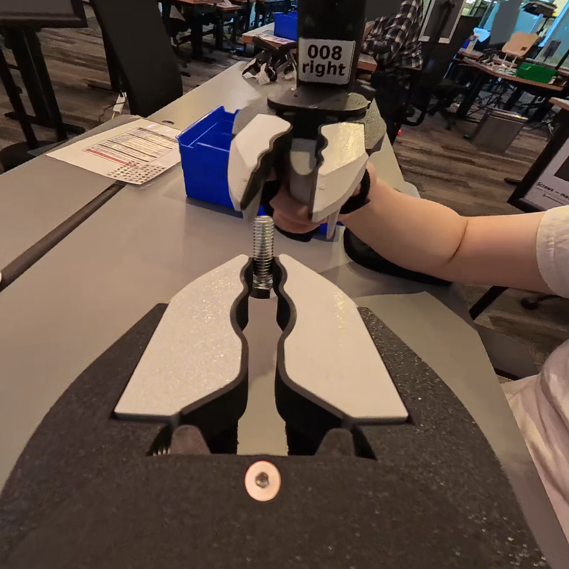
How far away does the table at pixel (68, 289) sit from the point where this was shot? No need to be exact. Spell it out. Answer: Thirteen inches.
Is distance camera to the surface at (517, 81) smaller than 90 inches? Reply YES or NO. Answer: NO.
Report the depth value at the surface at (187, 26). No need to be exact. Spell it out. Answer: One hundred fifty-seven inches.
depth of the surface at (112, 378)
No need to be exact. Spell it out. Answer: Three inches.
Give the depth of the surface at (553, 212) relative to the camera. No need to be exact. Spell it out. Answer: Fourteen inches.
